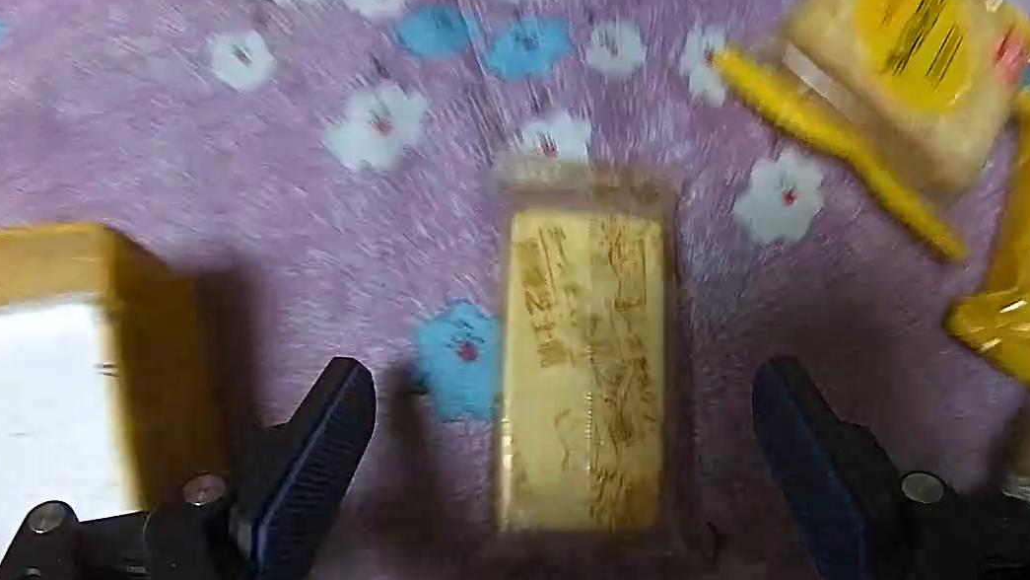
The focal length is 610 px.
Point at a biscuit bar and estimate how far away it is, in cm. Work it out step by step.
Location: (583, 365)
Endpoints: (501, 346), (674, 349)
Span in pixels = √((674 − 501)² + (349 − 346)²) = 173 px
Real span ≈ 3.6 cm
Depth = focal length × real span / span in pixels = 610 × 3.6 / 173 = 12.7 cm
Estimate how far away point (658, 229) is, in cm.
13.4
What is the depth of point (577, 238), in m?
0.133
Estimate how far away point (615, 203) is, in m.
0.142
